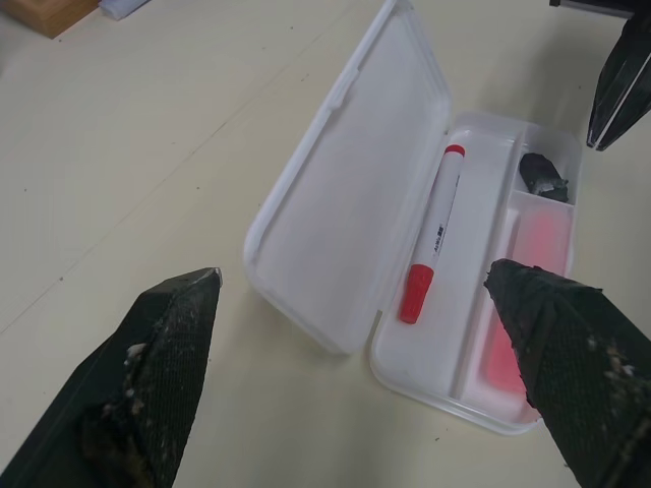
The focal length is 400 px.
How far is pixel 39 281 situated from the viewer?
252 mm

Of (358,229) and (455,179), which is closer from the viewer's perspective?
(358,229)

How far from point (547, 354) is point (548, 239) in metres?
0.17

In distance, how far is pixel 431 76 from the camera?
0.879 ft

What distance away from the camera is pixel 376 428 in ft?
0.65

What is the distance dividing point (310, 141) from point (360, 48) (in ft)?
0.22

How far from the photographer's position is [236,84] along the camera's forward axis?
0.34 metres

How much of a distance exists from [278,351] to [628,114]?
20.7cm

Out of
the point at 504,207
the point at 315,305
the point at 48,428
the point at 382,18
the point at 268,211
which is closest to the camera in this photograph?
the point at 48,428

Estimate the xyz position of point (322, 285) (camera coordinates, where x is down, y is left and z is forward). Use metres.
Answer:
(0.019, 0.001, 0.190)

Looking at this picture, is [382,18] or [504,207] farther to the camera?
[504,207]

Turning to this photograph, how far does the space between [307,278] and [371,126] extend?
0.09 meters

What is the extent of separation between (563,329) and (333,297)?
0.13m

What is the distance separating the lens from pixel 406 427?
197 mm

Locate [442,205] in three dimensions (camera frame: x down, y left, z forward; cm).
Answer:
(-2.5, -7.3, 25.0)

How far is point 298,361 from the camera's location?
0.21 metres

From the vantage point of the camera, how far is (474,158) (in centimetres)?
27.7

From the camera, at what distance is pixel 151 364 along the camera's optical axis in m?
0.06

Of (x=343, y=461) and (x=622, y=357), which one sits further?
(x=343, y=461)

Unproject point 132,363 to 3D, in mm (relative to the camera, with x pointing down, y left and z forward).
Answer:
(18, 30, 61)

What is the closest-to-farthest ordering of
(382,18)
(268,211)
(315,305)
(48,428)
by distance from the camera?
1. (48,428)
2. (268,211)
3. (315,305)
4. (382,18)

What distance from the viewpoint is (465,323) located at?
22.1 cm

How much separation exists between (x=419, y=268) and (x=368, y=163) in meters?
0.07
